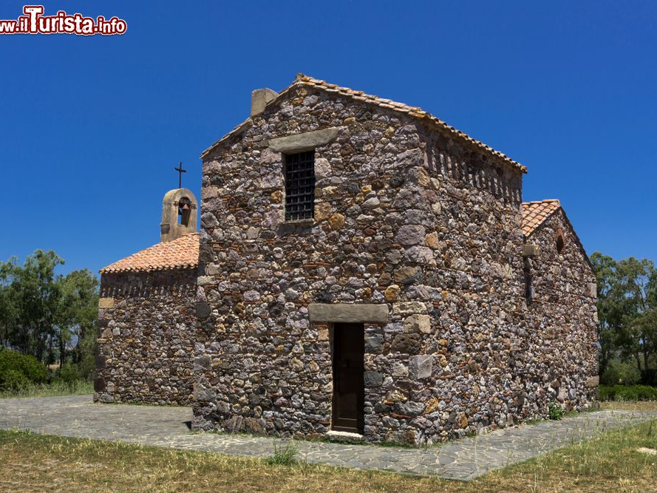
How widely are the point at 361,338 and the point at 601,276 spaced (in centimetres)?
3223

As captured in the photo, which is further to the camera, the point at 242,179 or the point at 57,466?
the point at 242,179

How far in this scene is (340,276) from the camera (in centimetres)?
1150

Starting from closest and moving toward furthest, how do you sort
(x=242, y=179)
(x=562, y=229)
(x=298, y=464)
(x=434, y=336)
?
(x=298, y=464)
(x=434, y=336)
(x=242, y=179)
(x=562, y=229)

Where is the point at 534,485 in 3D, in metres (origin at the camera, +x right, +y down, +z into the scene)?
(2.52, 2.92, 7.88)

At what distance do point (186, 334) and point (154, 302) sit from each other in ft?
5.12

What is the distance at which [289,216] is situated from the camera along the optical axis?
1249 centimetres

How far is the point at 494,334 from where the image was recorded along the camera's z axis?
12.9 m

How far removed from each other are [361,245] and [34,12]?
9.16 m

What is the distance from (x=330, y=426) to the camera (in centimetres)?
1145

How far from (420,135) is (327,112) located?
6.45 feet

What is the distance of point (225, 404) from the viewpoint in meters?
12.6

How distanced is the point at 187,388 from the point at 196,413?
5312mm

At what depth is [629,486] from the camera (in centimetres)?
789

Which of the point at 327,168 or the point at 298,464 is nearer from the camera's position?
the point at 298,464

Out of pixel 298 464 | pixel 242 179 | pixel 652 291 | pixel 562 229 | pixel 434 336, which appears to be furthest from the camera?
pixel 652 291

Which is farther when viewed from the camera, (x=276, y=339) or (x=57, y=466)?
(x=276, y=339)

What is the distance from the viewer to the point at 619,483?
8054 mm

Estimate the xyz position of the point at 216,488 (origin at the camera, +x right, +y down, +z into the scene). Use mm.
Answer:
(-1355, 2945, 7926)

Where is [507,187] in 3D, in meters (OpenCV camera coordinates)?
(3.89, -1.29, 14.02)

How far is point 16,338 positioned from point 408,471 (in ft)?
120

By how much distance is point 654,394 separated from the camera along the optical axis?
23.6 meters

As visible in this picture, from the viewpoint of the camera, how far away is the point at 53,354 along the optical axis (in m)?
40.8
